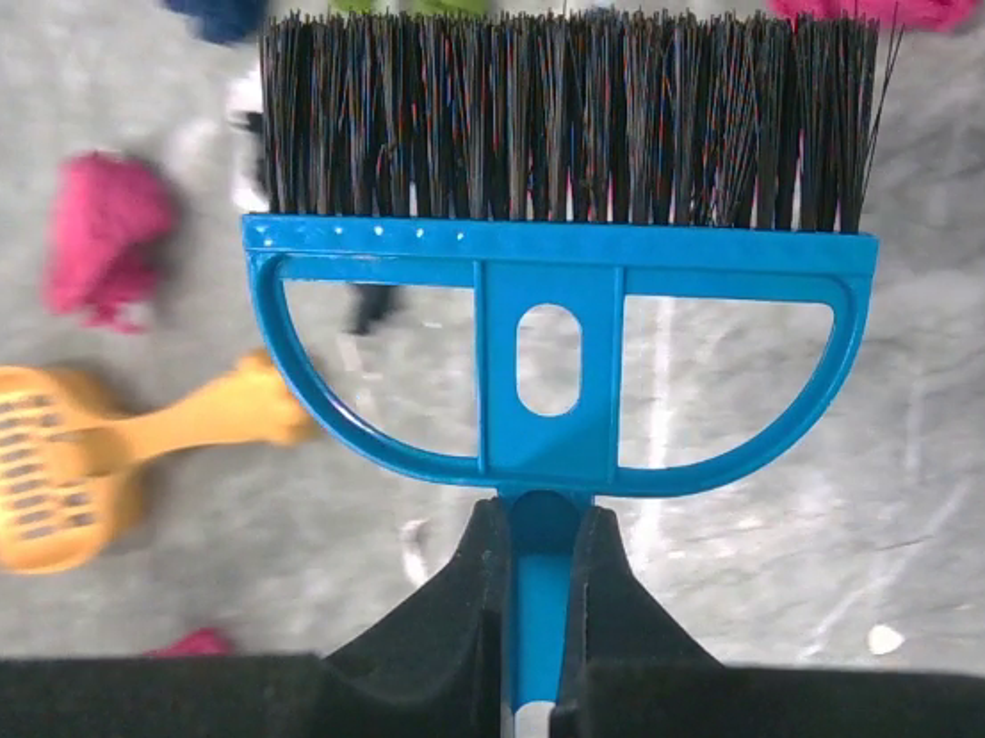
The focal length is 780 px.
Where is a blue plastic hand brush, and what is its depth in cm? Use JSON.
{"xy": [572, 161], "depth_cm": 12.1}
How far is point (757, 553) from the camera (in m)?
0.245
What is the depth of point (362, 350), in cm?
29.9
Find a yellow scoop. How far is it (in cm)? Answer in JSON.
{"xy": [52, 453], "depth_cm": 33.4}
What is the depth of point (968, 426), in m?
0.209
